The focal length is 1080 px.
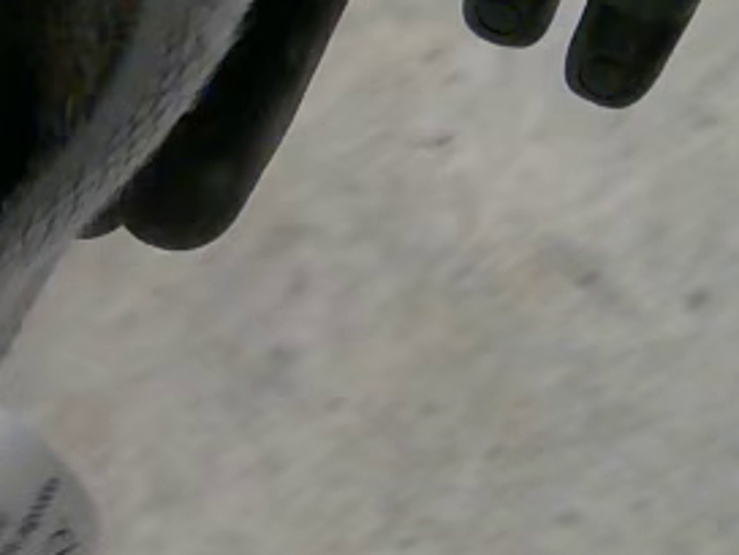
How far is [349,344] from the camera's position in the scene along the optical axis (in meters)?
0.690

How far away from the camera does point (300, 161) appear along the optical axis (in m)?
0.719

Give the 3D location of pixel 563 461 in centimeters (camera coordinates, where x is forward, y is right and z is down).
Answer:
(66.5, 11.4, 11.1)

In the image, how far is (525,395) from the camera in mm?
675

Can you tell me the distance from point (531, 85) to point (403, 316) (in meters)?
0.170

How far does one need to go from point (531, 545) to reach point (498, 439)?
6.6 cm

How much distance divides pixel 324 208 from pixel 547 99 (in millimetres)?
156

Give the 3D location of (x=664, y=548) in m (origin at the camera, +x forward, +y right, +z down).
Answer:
(0.650, 0.169, 0.158)

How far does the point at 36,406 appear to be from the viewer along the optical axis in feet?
2.271

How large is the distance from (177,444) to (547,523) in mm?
232

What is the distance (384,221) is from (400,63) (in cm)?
10.8

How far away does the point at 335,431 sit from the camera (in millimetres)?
677

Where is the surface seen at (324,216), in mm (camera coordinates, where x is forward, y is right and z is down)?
(710, -31, -39)

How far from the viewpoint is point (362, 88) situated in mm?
728

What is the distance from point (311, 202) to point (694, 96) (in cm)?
24.5

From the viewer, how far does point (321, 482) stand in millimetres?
670

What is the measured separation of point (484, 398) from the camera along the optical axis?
0.677 m

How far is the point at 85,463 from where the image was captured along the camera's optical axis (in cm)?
68.0
